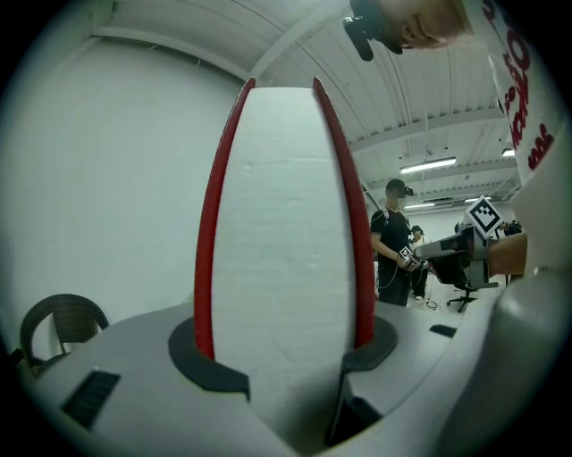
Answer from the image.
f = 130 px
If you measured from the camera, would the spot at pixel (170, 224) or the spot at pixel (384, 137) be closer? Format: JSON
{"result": "spot at pixel (170, 224)"}
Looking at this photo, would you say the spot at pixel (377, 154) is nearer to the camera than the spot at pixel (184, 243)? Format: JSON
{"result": false}
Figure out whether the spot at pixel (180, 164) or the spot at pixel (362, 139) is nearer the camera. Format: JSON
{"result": "spot at pixel (180, 164)"}
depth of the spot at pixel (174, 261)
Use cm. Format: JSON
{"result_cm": 68.4}
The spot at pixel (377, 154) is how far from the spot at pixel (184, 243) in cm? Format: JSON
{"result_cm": 375.6}
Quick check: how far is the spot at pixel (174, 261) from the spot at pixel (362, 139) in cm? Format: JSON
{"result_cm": 325.8}
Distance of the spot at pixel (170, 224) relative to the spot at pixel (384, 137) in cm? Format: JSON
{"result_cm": 320.0}
